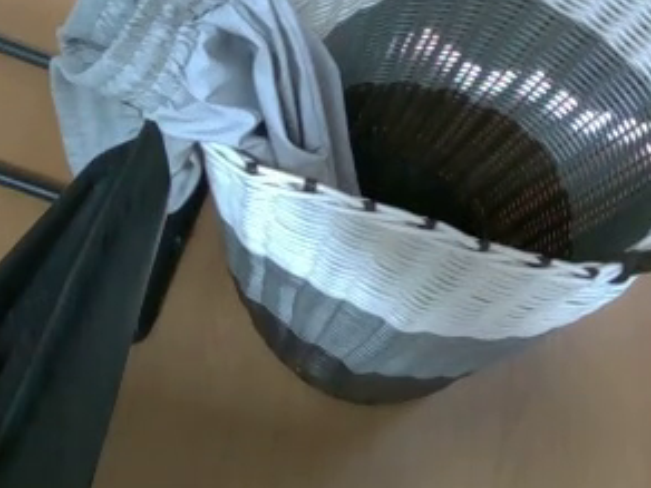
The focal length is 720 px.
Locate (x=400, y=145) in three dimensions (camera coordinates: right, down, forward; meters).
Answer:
(0.085, -0.110, 0.794)

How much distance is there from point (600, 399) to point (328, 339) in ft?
1.421

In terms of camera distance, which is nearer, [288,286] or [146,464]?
[288,286]

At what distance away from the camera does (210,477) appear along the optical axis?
72.7cm

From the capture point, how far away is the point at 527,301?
0.433 meters

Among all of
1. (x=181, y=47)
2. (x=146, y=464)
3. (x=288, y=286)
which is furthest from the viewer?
(x=146, y=464)

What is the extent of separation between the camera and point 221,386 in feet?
2.482

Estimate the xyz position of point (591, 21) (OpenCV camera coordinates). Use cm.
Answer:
(25.0, -20.9, 64.6)

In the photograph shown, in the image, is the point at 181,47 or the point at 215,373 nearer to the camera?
the point at 181,47

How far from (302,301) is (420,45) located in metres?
0.299

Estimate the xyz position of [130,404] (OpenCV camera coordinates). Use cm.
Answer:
(-18.8, 15.5, 73.5)

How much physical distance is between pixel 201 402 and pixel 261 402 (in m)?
0.061

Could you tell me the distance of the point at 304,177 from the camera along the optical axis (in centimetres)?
42.7

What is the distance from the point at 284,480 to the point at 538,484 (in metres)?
0.287

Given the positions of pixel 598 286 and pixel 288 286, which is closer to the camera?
pixel 598 286

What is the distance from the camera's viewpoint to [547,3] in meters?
0.642

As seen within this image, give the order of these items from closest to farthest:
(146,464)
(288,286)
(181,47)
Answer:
(181,47) → (288,286) → (146,464)

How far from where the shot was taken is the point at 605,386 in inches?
34.21

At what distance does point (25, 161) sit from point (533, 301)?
584 mm

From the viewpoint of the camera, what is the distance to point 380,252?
422 millimetres

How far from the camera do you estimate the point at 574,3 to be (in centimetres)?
63.5

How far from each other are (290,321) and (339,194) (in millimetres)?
259

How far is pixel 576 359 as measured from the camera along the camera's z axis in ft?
2.859
